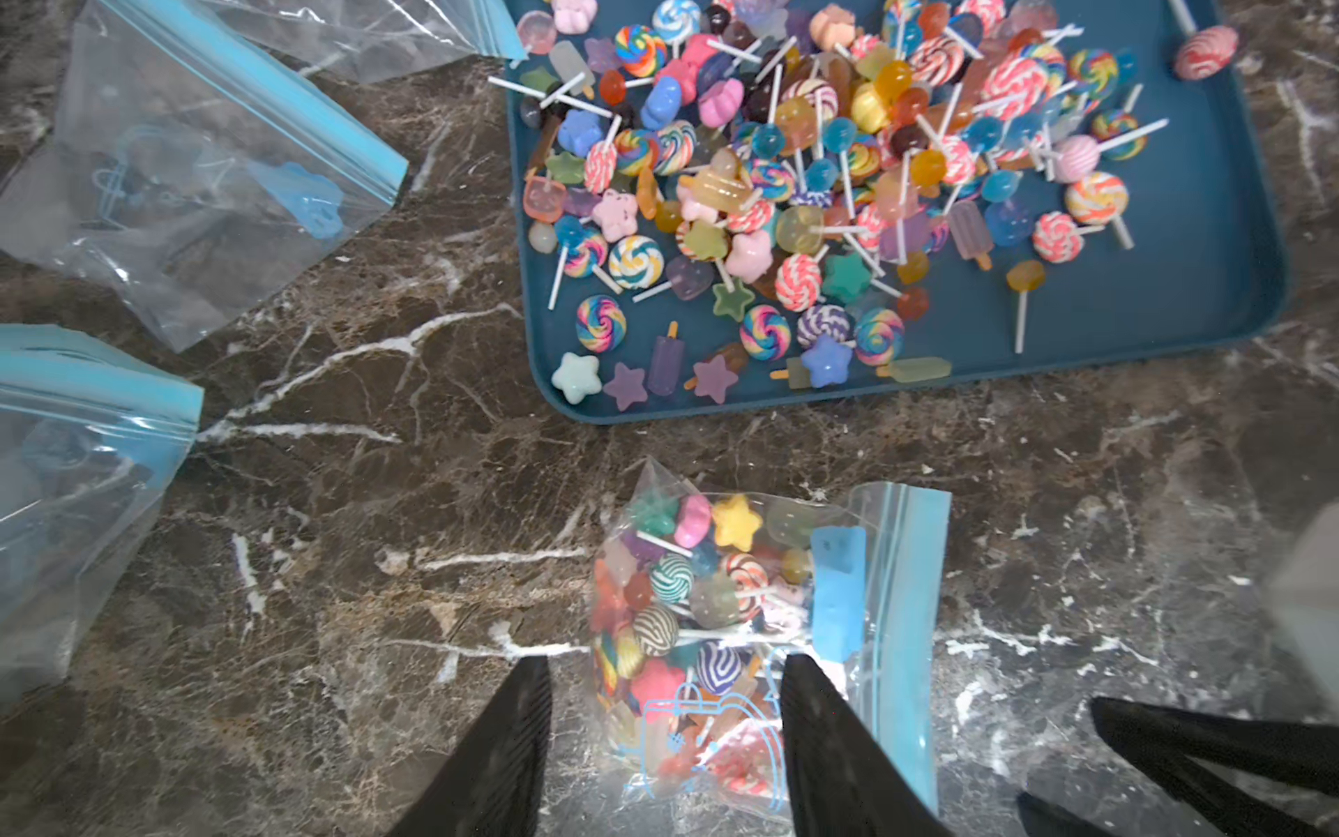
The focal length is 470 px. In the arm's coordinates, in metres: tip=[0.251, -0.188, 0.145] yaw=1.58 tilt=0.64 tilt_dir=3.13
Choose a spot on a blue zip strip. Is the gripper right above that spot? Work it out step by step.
Blue zip strip: at (897, 580)
Going straight down, the gripper lands at: (658, 587)
Gap right in the picture ~ 0.090 m
Gap up in the picture ~ 0.007 m
Picture right, in the arm's axes = (cos(yaw), sin(yaw)) = (cos(1.58), sin(1.58)) = (-0.009, 1.000)
Picture up, in the arm's axes = (-sin(yaw), cos(yaw)) = (-1.000, -0.009)
Move = gap right * picture right + gap up * picture up = 0.090 * (-0.009, 1.000) + 0.007 * (-1.000, -0.009) = (-0.008, 0.090) m
New position = tip + move = (0.251, -0.188) + (-0.008, 0.090) = (0.243, -0.098) m
Distance to move = sqrt((-0.008)**2 + 0.090**2) = 0.090 m
Lined up (within 0.02 m)? 0.090 >= 0.02, so no
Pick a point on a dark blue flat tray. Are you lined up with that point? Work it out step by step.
Dark blue flat tray: at (1173, 289)
Going straight down, the gripper lands at: (658, 587)
Gap right in the picture ~ 0.264 m
Gap up in the picture ~ 0.135 m
Picture right, in the arm's axes = (cos(yaw), sin(yaw)) = (cos(1.58), sin(1.58)) = (-0.009, 1.000)
Picture up, in the arm's axes = (-sin(yaw), cos(yaw)) = (-1.000, -0.009)
Move = gap right * picture right + gap up * picture up = 0.264 * (-0.009, 1.000) + 0.135 * (-1.000, -0.009) = (-0.137, 0.263) m
New position = tip + move = (0.251, -0.188) + (-0.137, 0.263) = (0.114, 0.075) m
Distance to move = sqrt((-0.137)**2 + 0.263**2) = 0.297 m
Lined up (within 0.02 m)? 0.297 >= 0.02, so no
